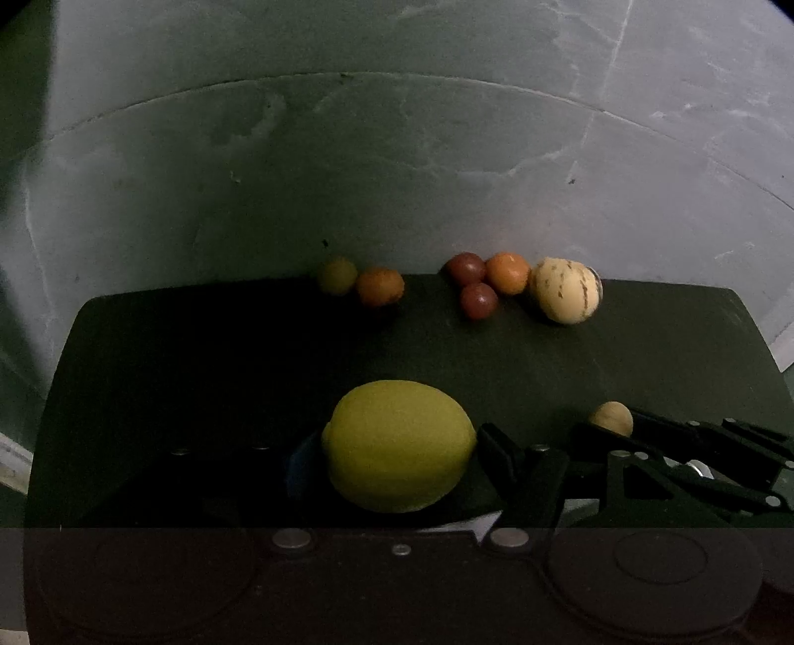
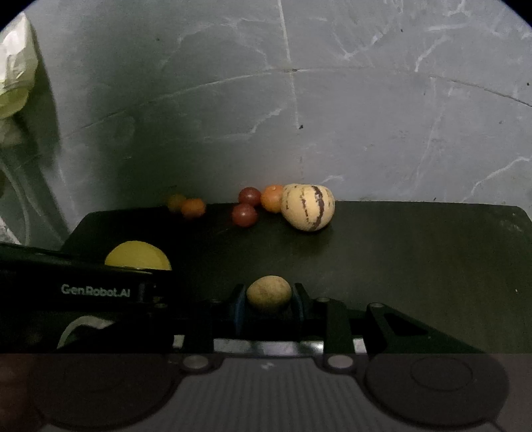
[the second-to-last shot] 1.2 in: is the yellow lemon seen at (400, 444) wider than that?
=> Yes
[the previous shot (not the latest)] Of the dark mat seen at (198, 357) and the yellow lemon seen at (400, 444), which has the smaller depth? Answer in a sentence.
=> Between the dark mat seen at (198, 357) and the yellow lemon seen at (400, 444), the one that comes first in depth is the yellow lemon.
